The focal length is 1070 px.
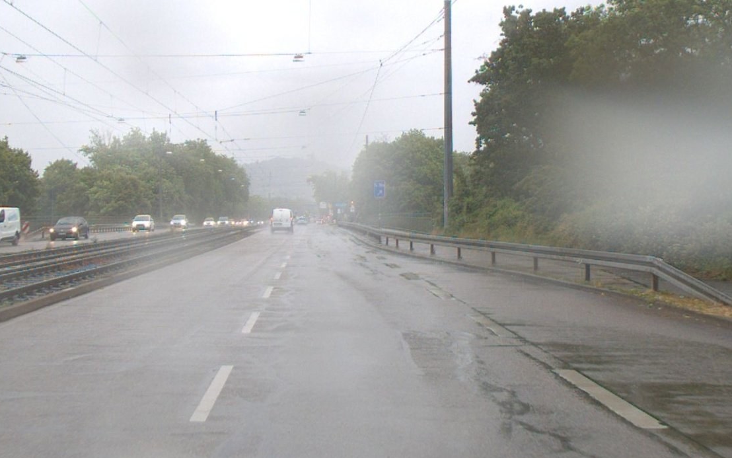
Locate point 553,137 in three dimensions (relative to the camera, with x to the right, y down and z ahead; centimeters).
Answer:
(840, -391, 4803)

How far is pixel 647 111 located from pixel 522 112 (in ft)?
41.9

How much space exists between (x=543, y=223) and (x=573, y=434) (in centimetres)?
3200

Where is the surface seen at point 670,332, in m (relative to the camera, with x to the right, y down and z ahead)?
(4.20, 1.36, 14.83)

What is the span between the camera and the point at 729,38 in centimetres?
3492

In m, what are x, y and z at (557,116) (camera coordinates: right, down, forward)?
(9.87, -5.51, 55.10)

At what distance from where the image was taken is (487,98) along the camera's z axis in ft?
156

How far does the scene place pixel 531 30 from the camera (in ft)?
165

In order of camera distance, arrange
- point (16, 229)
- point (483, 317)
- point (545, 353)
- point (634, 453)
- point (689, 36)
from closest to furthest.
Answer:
point (634, 453), point (545, 353), point (483, 317), point (689, 36), point (16, 229)

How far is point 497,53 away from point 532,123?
12.5 feet

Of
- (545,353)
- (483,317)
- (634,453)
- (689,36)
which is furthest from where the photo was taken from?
(689,36)

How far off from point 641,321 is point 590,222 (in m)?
18.0

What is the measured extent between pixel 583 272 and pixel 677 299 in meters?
8.48

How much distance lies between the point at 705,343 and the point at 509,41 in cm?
3390

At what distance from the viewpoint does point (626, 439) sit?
7.66 m

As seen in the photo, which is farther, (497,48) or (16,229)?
(16,229)

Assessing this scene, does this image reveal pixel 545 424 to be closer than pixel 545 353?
Yes

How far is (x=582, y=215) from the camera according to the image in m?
34.9

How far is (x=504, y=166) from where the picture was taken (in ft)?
158

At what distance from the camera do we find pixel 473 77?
4968 centimetres

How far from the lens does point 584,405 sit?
909cm

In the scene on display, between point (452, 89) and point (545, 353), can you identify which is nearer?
point (545, 353)

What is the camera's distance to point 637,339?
13849 mm
